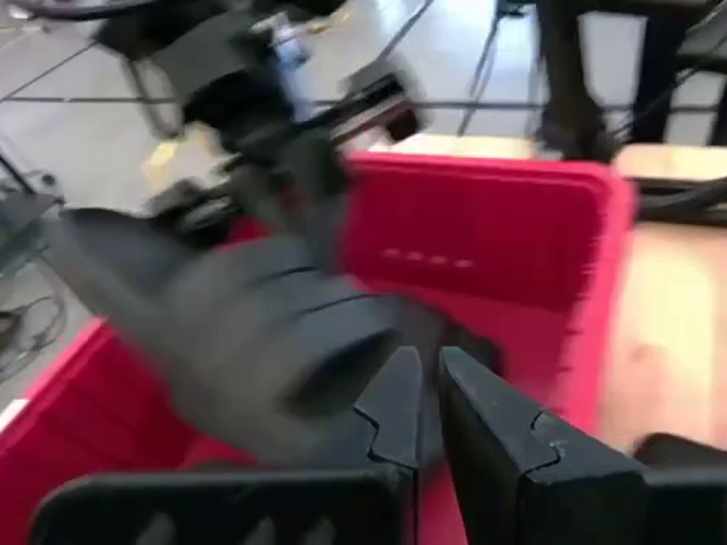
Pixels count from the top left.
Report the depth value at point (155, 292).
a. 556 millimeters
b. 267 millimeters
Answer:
b.
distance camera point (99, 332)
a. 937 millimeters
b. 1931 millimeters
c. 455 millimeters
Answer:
c.
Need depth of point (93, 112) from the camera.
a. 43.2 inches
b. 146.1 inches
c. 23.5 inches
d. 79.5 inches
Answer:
b.
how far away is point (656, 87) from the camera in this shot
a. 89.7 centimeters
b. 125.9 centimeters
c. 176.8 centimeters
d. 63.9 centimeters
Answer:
a.
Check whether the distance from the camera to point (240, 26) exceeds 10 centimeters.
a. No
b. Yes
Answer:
b.
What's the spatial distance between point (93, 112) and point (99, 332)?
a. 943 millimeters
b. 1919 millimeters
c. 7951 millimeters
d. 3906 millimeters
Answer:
d.
